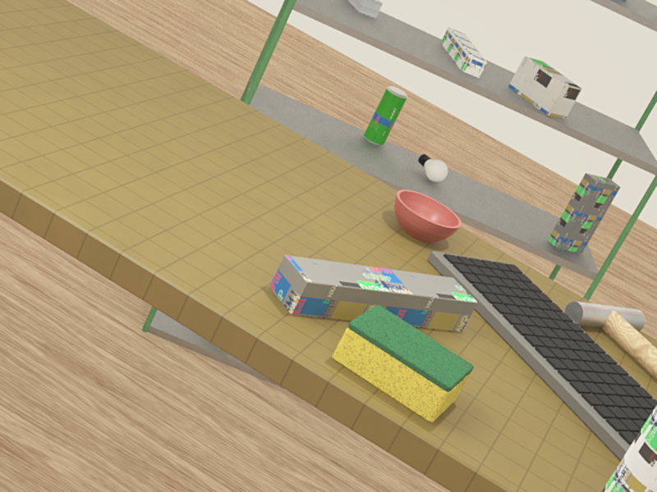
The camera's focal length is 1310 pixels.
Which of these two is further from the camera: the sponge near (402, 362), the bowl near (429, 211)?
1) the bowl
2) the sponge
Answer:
1)
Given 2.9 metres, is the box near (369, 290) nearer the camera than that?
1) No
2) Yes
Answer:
2)
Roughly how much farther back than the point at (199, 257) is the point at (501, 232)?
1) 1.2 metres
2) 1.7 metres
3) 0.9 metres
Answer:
2)
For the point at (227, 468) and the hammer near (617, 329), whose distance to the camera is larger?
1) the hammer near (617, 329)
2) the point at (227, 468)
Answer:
2)
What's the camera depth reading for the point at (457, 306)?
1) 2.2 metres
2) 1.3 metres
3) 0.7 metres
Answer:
2)
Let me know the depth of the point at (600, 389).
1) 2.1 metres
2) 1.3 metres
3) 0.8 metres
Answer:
2)
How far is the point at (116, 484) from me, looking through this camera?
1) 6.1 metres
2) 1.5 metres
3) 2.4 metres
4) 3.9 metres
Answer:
3)
